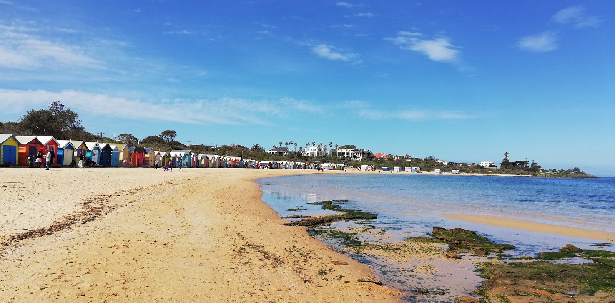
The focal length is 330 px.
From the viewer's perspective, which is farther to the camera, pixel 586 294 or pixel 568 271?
pixel 568 271

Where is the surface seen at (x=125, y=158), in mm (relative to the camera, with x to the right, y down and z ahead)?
(-24484, 881, 44281)

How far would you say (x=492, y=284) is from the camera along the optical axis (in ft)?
22.0

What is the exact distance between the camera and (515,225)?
15023mm

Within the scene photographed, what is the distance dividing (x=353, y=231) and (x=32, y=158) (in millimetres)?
31938

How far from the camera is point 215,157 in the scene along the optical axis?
70625 millimetres

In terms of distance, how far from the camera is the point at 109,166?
40875 mm

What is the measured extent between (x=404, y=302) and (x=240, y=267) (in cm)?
316

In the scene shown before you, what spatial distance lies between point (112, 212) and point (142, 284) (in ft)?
21.3

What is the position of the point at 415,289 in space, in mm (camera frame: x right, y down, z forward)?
(2128, 2722, 6461)

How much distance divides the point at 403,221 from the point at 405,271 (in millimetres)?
7558

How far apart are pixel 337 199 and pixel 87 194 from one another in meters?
14.7

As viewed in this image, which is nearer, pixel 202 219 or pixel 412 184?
pixel 202 219

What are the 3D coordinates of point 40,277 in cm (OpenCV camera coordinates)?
(-389, 183, 479)

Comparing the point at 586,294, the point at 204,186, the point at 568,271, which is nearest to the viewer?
the point at 586,294

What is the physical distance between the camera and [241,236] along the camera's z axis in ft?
30.7

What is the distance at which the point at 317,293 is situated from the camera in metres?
5.64

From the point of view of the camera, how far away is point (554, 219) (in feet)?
57.1

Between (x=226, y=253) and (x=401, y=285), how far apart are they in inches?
151

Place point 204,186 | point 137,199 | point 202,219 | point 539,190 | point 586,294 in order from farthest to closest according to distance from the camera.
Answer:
point 539,190, point 204,186, point 137,199, point 202,219, point 586,294

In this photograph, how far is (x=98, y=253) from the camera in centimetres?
616

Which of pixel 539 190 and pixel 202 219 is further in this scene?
pixel 539 190

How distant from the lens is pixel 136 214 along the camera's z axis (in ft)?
34.4
